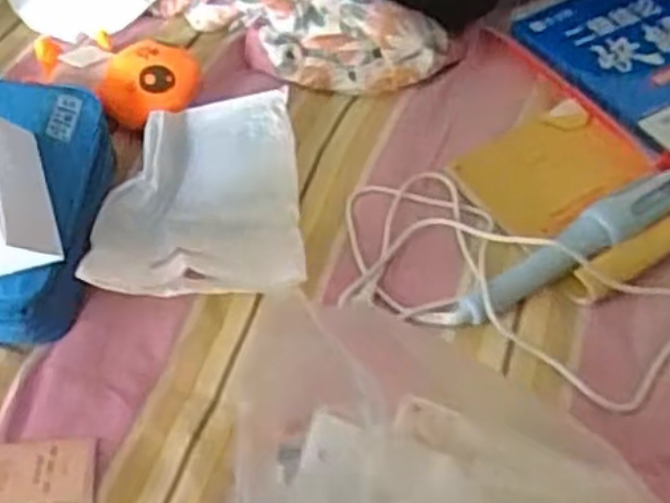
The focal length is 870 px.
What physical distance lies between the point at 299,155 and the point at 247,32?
0.705ft

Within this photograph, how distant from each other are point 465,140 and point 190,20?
427 mm

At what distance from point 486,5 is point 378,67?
6.44 inches

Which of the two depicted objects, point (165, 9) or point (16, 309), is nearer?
point (16, 309)

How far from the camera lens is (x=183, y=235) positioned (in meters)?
0.933

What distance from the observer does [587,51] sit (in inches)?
43.71

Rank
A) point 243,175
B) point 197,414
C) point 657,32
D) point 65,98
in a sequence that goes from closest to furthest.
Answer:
point 197,414 → point 65,98 → point 243,175 → point 657,32

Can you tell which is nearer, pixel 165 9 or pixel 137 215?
pixel 137 215

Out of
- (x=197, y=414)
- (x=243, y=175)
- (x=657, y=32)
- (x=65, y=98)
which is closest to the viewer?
(x=197, y=414)

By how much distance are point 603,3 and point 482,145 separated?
351 millimetres

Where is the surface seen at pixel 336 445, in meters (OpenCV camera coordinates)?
(-0.001, 0.134, 0.602)

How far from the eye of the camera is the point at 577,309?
0.860 m

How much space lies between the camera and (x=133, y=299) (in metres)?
0.814

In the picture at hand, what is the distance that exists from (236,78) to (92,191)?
0.292 metres

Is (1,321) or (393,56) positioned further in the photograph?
(393,56)

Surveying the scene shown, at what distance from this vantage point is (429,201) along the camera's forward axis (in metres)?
0.952

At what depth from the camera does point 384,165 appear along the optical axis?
3.149 feet

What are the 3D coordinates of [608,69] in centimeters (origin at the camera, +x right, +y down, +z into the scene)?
(32.5, -21.9, 110.7)

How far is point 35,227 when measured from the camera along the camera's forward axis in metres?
0.795

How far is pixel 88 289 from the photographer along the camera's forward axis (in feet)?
2.630

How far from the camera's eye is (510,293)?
865mm

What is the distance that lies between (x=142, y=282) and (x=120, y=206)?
0.143m

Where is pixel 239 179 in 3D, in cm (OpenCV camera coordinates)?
(-11.1, -8.1, 99.0)
